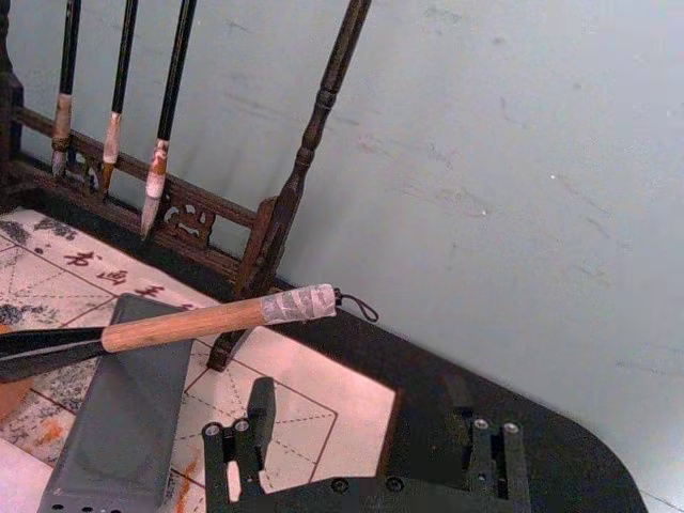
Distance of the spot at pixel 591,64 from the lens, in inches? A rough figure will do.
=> 13
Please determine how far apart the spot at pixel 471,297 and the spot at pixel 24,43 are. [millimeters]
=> 540
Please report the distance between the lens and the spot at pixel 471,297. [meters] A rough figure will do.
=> 0.41
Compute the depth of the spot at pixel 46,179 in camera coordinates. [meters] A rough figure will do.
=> 0.33
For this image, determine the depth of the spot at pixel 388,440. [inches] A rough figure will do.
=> 12
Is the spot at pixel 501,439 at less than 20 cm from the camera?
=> Yes.
